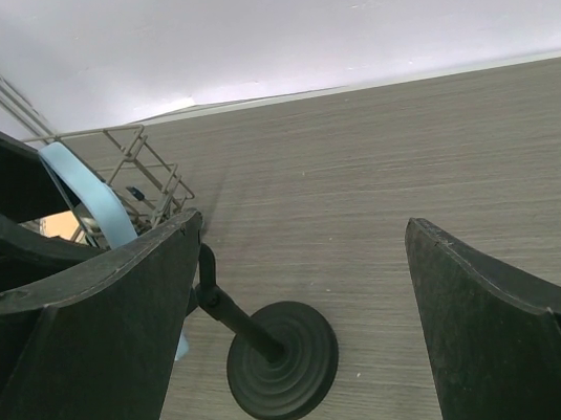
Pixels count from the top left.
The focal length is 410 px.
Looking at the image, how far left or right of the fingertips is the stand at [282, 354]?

22mm left

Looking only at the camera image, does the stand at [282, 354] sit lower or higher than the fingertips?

lower

